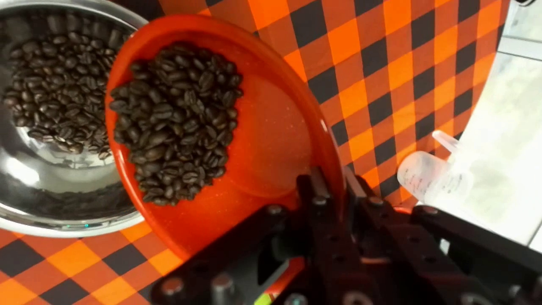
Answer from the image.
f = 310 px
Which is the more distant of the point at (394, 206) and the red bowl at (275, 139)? The point at (394, 206).
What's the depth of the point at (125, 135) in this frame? Approx. 18.4 centimeters.
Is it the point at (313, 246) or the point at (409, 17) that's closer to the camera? The point at (313, 246).
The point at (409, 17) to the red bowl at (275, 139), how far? Approx. 31.9 centimeters.
